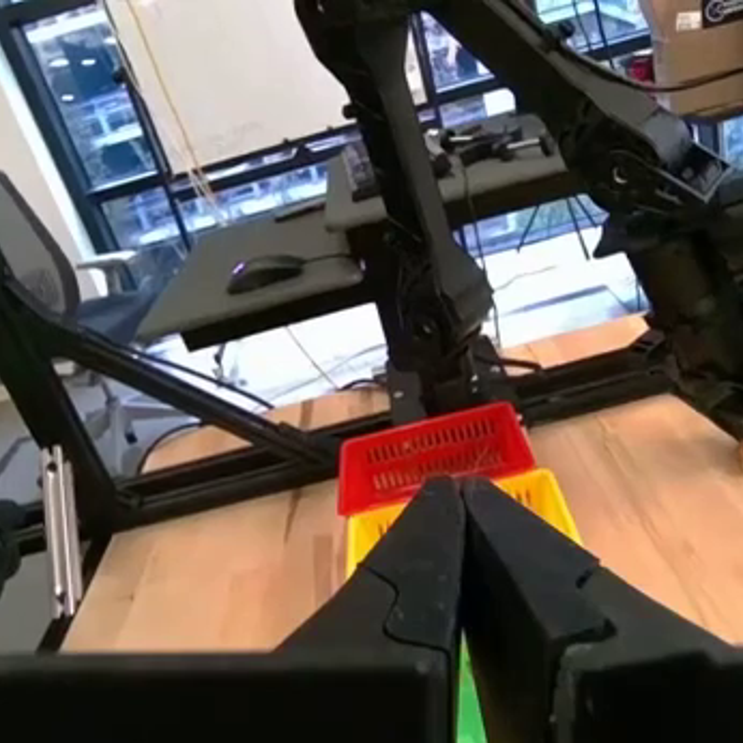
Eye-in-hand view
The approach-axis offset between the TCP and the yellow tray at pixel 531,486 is 0.352 m.
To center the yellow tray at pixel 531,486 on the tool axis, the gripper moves 0.084 m right and 0.191 m down.
